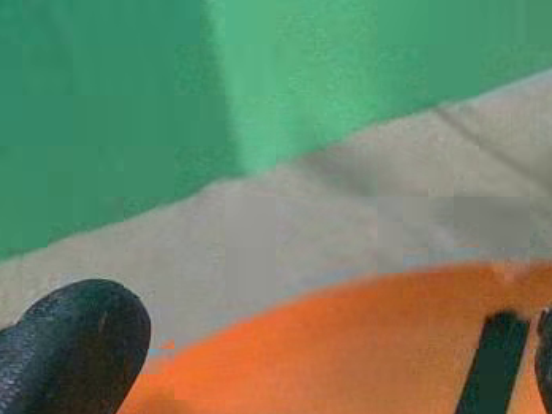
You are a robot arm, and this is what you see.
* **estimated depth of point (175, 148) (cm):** 37.9
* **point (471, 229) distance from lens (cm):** 32.5
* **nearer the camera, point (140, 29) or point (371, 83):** point (140, 29)
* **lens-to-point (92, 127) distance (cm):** 35.7
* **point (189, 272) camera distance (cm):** 33.5
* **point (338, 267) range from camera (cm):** 31.7
